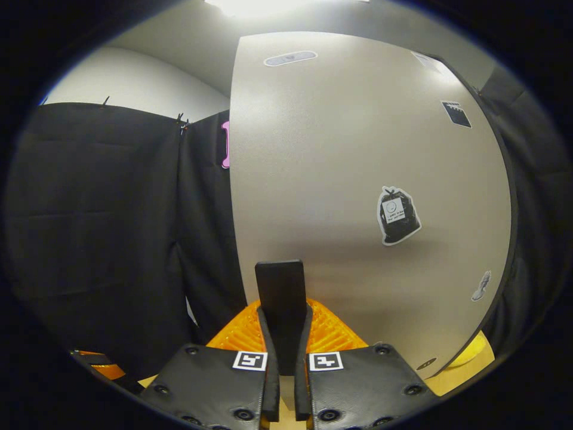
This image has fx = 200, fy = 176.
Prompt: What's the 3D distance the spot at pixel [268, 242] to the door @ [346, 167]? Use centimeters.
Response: 9.7 cm.

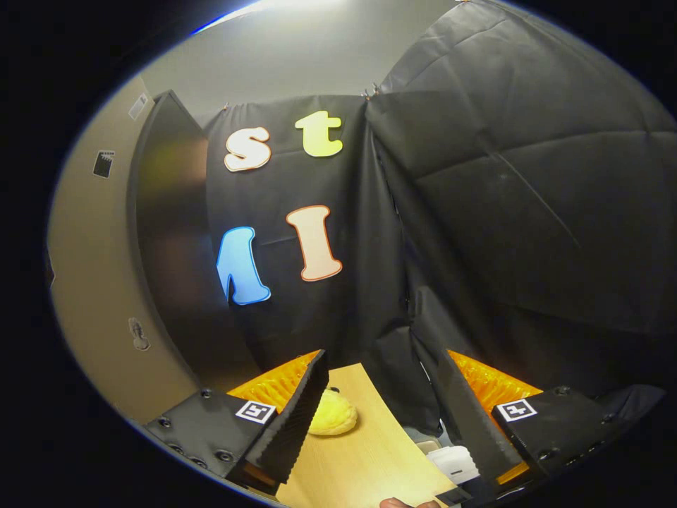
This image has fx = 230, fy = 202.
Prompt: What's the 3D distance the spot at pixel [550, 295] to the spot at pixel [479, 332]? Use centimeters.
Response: 30.8 cm.

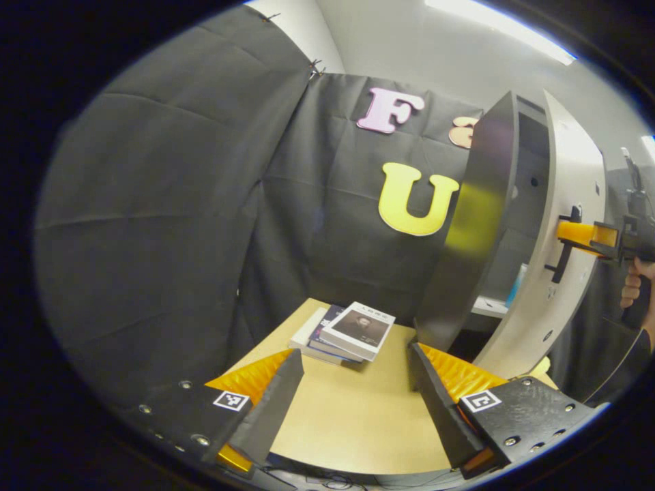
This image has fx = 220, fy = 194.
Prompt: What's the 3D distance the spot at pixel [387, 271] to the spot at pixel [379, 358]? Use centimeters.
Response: 51.6 cm.

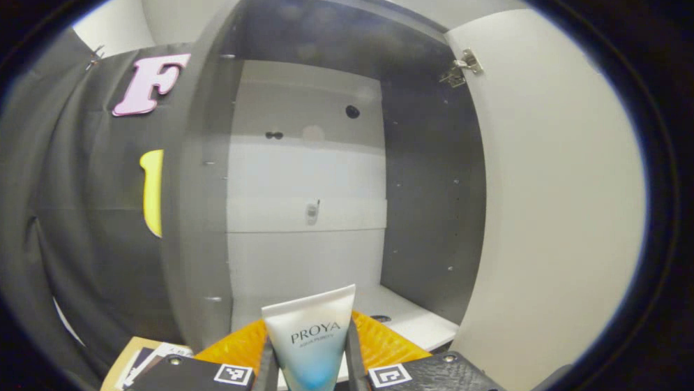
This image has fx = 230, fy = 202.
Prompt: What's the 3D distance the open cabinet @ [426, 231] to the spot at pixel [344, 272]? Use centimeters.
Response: 25.1 cm.

